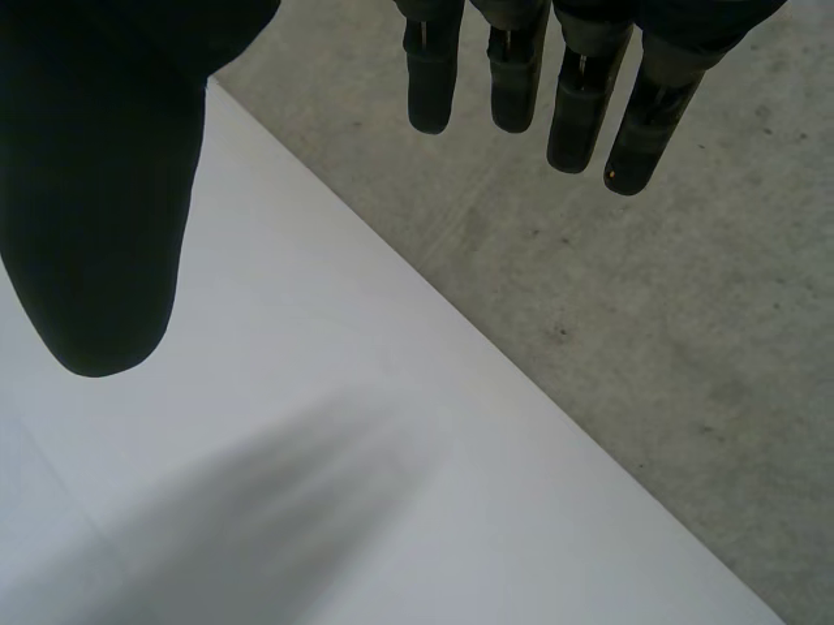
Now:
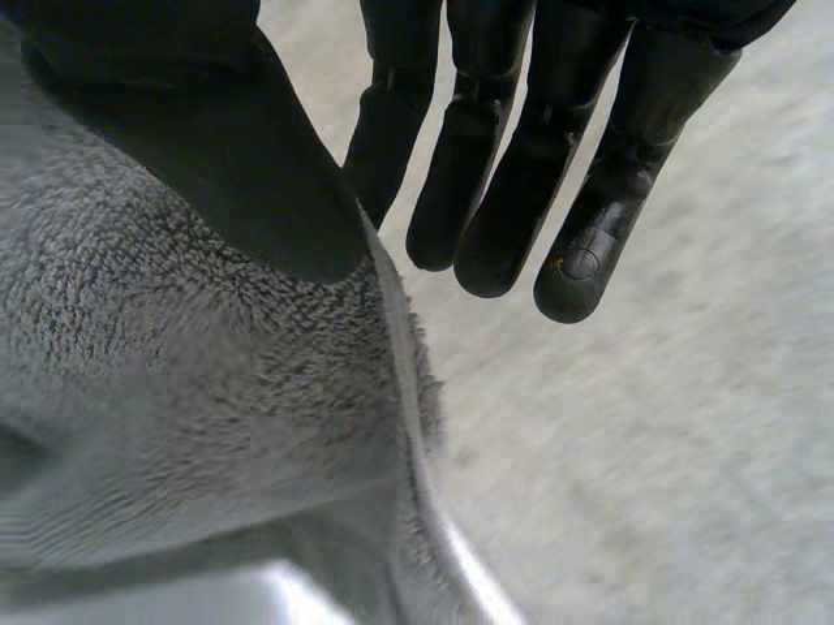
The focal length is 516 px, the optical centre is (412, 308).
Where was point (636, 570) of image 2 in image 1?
[748, 418]
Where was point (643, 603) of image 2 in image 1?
[757, 448]
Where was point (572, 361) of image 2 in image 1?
[662, 220]
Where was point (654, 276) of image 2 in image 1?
[748, 113]
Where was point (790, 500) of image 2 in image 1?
out of view
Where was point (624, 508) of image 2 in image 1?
[731, 360]
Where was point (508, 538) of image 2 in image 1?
[613, 403]
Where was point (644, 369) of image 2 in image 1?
[743, 216]
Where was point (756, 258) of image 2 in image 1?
out of view
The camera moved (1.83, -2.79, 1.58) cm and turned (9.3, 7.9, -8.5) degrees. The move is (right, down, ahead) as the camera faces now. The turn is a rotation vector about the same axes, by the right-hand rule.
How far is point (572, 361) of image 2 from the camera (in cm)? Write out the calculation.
Match in image 1: (662, 220)
Lens distortion: small
With the camera's turn undone = (662, 220) rotated by (-9.3, -7.9, 8.5) degrees = (581, 337)
Disparity in y = 337 − 361 = -24 px
Pixels from centre = 337 − 308 = 29 px
Depth = (focal length × move down − pixels from centre × move ahead) / disparity = (516 × (-2.79) − 29 × 1.58) / (-24) = (-1439.64 − 45.82) / (-24) = -1485.46 / (-24) = 61.9 cm
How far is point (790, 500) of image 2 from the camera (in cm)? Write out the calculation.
Match in image 1: out of view, so can't triangulate
Depth by eye ≈ 54.4 cm
